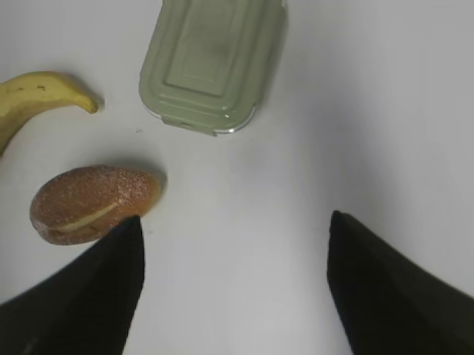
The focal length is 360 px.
Is the green-lidded lunch box near (212,51) positioned to the left or right of the gripper in this frame?
Answer: Confirmed: left.
Is the banana near (30,94) positioned to the left or right of the gripper in this frame?
Answer: Confirmed: left.
How far away along the pointing direction is the banana near (30,94) from the gripper fingertips?
Answer: Around 24.7 centimeters to go.
Going 9 centimeters along the direction the fingers point: short of the green-lidded lunch box near (212,51) still? Yes or no?
Answer: yes
In the wrist-mounted camera's frame, is an up or a down shift needed to point at the green-lidded lunch box near (212,51)?
Answer: Direction: up.
